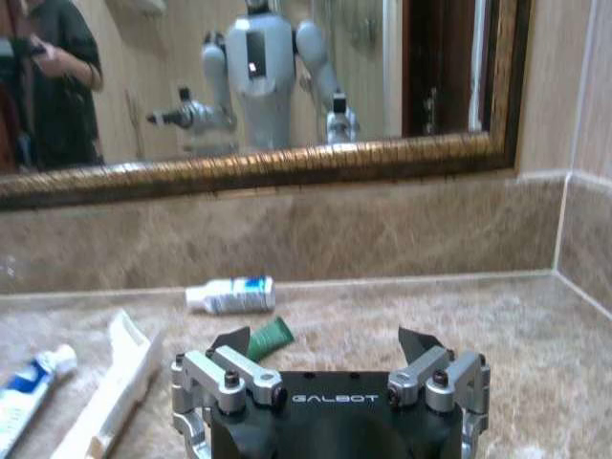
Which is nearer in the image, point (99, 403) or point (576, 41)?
point (99, 403)

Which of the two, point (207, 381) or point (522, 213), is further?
point (522, 213)

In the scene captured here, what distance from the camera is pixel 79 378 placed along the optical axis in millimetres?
402

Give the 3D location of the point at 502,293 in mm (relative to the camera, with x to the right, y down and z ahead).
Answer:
(298, 66, 474)

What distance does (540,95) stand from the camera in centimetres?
46.6

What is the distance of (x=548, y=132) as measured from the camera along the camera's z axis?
476 millimetres

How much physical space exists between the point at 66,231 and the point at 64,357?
0.843ft

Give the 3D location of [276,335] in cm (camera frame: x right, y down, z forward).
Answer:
(-4.3, 10.0, 41.8)

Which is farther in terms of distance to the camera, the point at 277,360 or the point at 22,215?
the point at 22,215

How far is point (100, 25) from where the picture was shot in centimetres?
45.3

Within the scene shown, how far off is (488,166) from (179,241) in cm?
52.9

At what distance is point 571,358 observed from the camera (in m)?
0.356

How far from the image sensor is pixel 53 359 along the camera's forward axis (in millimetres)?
384

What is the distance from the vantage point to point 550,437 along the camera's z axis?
0.280 metres

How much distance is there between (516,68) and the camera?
1.475ft

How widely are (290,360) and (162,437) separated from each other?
0.155 m

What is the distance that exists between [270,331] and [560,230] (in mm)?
474

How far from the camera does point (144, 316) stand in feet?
1.692

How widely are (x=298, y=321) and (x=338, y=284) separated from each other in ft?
0.351

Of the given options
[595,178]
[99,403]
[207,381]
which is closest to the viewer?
[207,381]

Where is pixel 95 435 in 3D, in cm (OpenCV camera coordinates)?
(-19.4, 13.6, 27.9)

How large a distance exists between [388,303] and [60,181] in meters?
0.580

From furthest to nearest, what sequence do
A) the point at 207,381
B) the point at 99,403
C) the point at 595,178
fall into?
the point at 595,178 → the point at 99,403 → the point at 207,381
